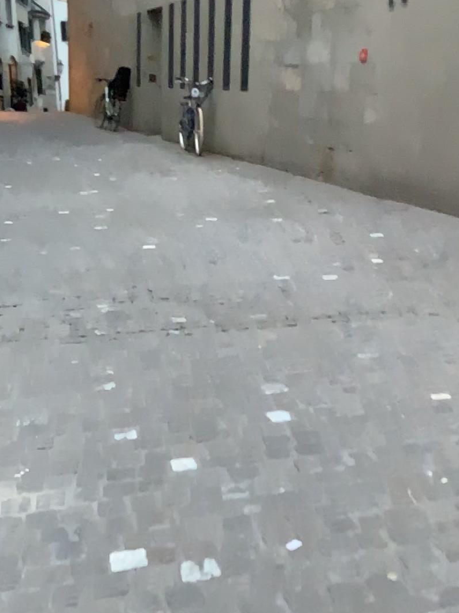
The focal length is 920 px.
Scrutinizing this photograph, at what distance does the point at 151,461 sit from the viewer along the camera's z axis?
10.4 ft

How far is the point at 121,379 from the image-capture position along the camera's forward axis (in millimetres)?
4012

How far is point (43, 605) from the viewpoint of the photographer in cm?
236

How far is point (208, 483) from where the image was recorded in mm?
3002

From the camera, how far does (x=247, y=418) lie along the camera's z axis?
3.53 m

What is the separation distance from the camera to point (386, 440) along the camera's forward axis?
3276mm

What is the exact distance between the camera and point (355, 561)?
2.48 m
